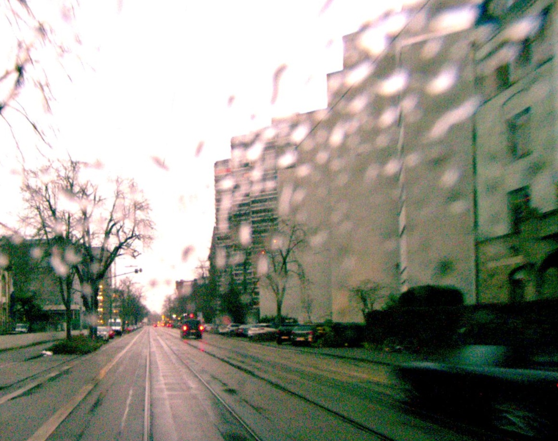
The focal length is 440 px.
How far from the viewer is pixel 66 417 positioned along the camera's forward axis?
6746 mm

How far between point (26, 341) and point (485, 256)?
27.9 metres

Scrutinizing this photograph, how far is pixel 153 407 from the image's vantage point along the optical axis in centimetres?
778

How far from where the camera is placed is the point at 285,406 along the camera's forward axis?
327 inches

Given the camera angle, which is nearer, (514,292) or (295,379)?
(295,379)

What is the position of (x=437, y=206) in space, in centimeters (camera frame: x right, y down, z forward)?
(949, -48, 3349)

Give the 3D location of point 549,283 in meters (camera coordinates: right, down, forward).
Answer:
(10.96, 3.06, 22.78)

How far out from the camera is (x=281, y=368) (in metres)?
14.7

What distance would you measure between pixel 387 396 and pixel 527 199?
17.7 meters

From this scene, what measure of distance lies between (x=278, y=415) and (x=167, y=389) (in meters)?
3.80

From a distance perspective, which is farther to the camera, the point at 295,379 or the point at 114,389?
the point at 295,379

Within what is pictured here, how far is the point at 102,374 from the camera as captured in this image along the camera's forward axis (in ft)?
43.6

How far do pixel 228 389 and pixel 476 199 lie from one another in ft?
68.2

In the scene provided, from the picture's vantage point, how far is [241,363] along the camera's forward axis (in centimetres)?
1675

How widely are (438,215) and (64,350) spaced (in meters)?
25.3

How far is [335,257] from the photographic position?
153ft

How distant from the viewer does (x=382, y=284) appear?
131 ft

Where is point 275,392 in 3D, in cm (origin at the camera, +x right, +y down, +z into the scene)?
(-5, 389, 1000)

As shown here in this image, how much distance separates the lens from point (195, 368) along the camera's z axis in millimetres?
14663

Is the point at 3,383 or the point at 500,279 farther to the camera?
the point at 500,279

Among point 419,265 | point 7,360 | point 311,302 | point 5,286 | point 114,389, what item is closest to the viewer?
point 114,389

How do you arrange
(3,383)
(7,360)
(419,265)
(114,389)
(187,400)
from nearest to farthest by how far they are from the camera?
(187,400) → (114,389) → (3,383) → (7,360) → (419,265)

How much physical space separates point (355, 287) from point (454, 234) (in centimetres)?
967
